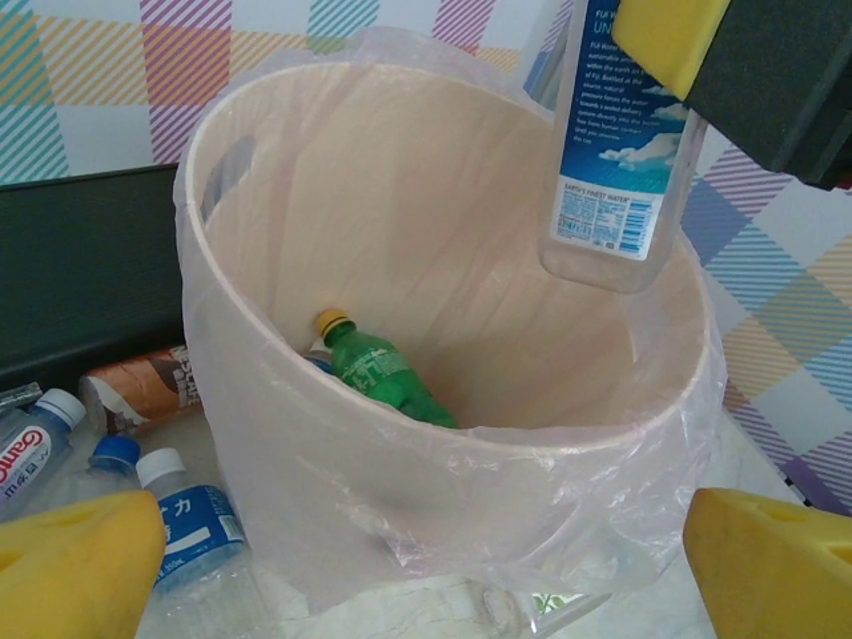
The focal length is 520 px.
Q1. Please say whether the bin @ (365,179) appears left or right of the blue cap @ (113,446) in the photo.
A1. right

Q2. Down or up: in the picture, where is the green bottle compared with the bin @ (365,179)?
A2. down

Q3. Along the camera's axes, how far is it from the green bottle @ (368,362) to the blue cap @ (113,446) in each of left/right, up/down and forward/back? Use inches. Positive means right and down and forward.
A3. [-7.0, 2.2, -1.9]

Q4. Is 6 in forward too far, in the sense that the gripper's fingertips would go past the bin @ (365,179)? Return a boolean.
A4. false

